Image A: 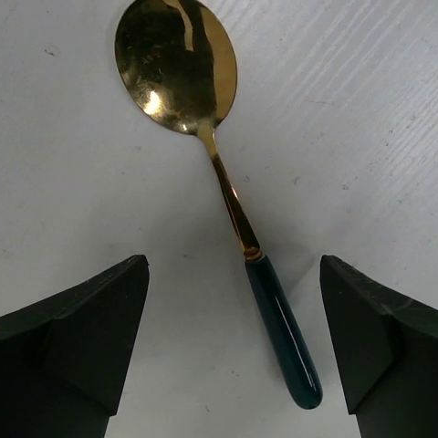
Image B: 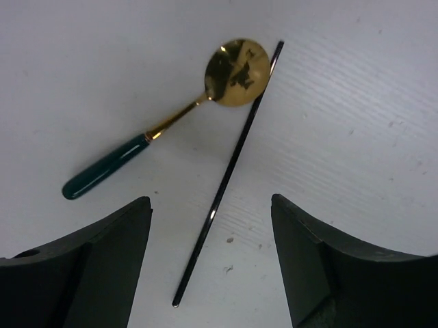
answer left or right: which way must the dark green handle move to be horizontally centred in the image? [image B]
right

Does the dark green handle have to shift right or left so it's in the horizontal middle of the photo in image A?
left

